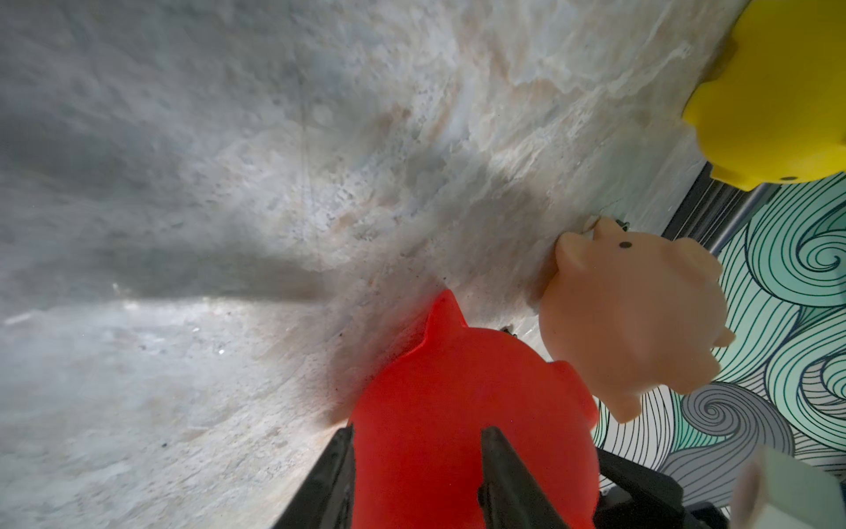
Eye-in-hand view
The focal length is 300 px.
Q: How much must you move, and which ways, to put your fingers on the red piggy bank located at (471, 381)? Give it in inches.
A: Right 0.8 inches, up 0.0 inches and forward 0.9 inches.
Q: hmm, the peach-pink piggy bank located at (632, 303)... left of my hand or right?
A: Right.
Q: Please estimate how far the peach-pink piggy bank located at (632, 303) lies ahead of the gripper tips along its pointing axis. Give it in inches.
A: 3.6 inches.
